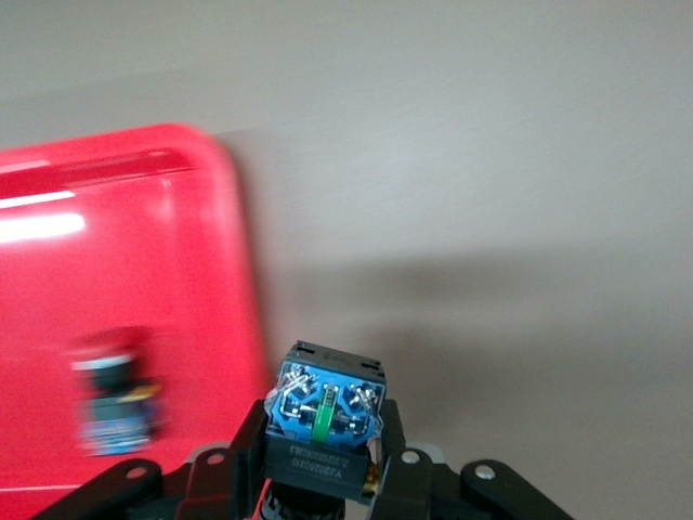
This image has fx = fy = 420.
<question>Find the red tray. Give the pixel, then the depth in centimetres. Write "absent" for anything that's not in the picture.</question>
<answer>(164, 249), 28.0 centimeters</answer>
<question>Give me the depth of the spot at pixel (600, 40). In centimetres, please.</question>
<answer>23.3</answer>
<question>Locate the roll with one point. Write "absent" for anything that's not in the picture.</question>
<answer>absent</answer>
